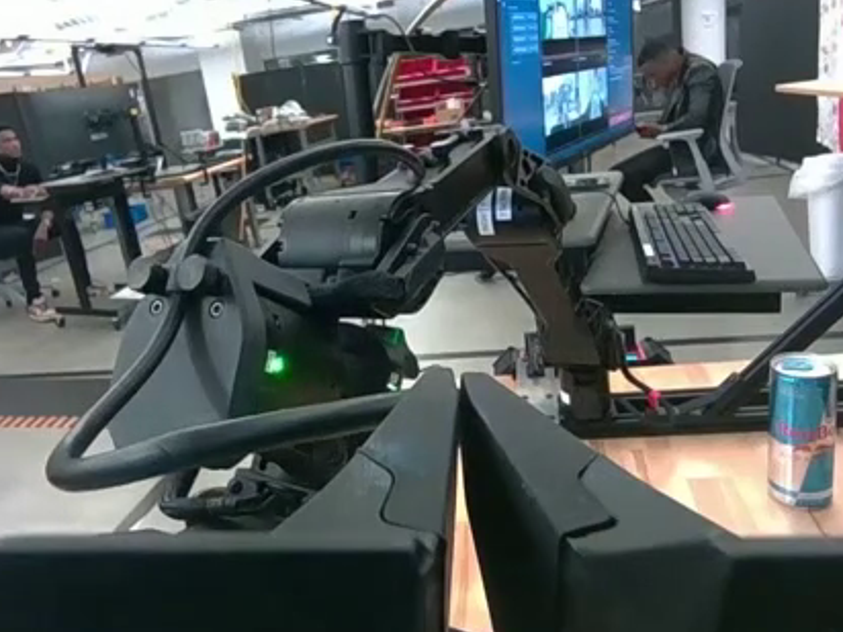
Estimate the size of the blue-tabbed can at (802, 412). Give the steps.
Real size ≈ 13.9 cm
Endpoints: (800, 506), (804, 355)
Apparent size = √((804 - 800)² + (506 - 355)²) = 151 px
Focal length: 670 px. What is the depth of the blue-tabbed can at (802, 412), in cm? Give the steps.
Distance from the camera = focal length × real size / apparent size = 670 × 13.9 / 151 = 61.7 cm
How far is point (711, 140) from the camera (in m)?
3.619
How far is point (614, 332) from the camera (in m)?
0.737
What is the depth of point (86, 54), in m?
4.980
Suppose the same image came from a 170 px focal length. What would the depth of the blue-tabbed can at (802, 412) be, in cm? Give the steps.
Distance from the camera = focal length × real size / apparent size = 170 × 13.9 / 151 = 15.6 cm
